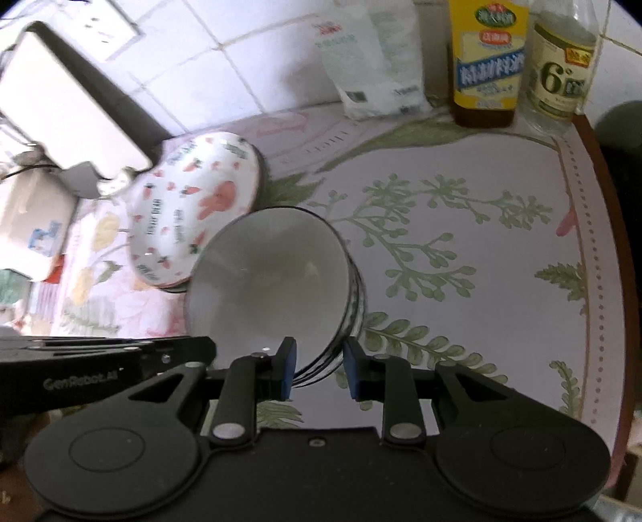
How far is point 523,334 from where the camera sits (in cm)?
20.6

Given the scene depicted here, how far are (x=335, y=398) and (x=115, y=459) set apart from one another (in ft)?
0.721

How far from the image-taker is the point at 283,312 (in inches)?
7.17

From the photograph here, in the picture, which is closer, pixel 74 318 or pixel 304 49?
pixel 304 49

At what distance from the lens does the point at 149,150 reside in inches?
16.44

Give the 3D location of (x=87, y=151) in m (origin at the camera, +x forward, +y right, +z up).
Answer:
(0.396, -0.425, 0.235)

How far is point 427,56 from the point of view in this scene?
9.75 inches

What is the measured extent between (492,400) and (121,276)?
18.77 inches

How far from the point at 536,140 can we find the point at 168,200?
1.531ft

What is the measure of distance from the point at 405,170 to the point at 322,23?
0.181 m

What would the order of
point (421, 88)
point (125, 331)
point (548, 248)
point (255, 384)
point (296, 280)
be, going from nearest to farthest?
point (255, 384), point (296, 280), point (548, 248), point (421, 88), point (125, 331)

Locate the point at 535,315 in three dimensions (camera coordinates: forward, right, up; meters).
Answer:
(0.206, 0.190, -0.033)

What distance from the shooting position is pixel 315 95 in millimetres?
349

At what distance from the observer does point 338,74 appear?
0.870 feet

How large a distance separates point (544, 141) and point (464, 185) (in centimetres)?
13.3

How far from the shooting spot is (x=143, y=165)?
42.9 cm

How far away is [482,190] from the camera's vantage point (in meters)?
0.254

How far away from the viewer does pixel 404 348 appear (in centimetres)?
23.7

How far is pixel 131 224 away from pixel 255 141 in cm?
20.2

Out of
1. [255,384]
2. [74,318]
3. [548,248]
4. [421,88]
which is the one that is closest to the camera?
[255,384]

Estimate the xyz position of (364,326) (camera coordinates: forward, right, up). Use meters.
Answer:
(0.254, 0.042, -0.042)

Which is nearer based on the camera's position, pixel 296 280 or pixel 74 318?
pixel 296 280

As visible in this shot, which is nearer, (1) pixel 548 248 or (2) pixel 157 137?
(1) pixel 548 248
